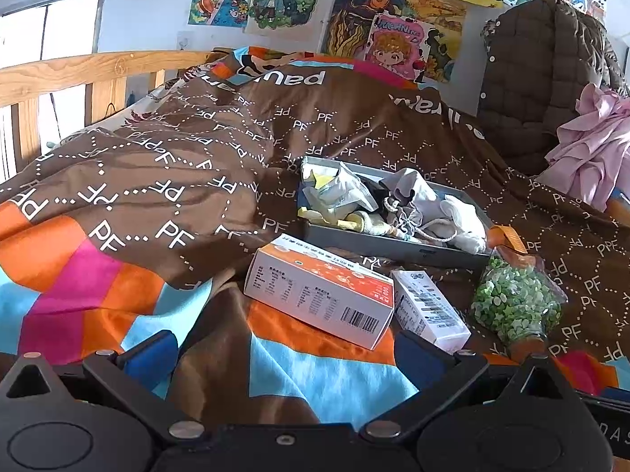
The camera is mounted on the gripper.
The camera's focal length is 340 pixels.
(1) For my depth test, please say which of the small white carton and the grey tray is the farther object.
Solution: grey tray
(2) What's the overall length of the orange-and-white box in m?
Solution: 0.129
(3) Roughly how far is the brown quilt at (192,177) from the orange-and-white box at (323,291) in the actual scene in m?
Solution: 0.208
